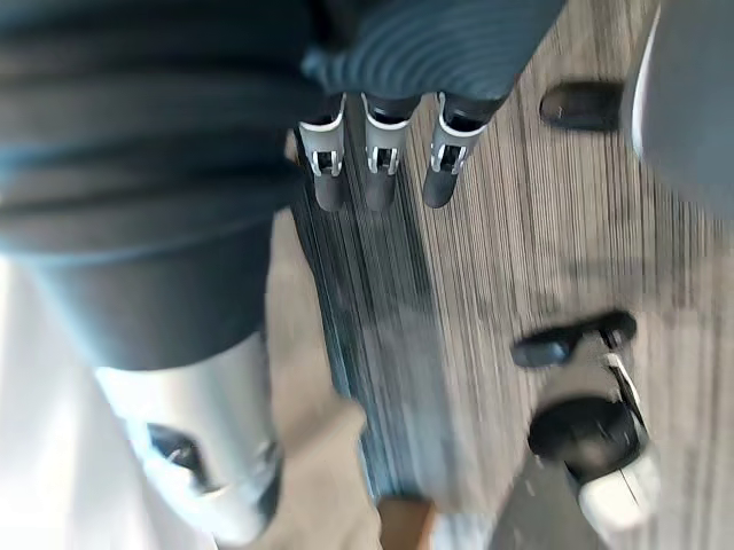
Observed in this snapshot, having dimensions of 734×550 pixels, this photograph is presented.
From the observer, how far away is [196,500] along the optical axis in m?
0.08

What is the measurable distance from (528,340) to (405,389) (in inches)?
12.28

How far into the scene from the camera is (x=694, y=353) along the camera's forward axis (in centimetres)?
50.7

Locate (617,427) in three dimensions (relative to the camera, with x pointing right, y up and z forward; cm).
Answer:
(20.8, -11.3, 27.7)

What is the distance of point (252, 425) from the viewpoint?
0.08 m

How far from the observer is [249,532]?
3.79 inches

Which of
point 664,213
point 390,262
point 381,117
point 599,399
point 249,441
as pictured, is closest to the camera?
point 249,441

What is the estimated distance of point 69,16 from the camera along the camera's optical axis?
0.04 m

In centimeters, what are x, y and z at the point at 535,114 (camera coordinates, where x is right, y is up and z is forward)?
(26.0, 25.6, 50.9)

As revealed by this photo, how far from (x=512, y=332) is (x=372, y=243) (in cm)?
31.2

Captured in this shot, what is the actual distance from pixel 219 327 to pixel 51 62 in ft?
0.15

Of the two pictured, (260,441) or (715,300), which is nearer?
(260,441)

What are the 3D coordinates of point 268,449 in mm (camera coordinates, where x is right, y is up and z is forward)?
(-23, -41, 88)

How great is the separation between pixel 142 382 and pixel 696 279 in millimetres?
661

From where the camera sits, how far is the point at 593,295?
54.9 centimetres

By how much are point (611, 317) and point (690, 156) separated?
18.18 inches

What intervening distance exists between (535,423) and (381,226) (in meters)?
0.45

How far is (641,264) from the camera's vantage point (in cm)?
50.6

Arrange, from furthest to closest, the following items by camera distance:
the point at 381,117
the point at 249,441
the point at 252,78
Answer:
the point at 381,117 → the point at 249,441 → the point at 252,78

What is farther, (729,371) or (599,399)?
(729,371)

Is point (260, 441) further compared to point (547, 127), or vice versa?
point (547, 127)

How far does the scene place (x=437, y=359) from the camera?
28.33 inches

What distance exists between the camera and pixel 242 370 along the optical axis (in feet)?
0.24
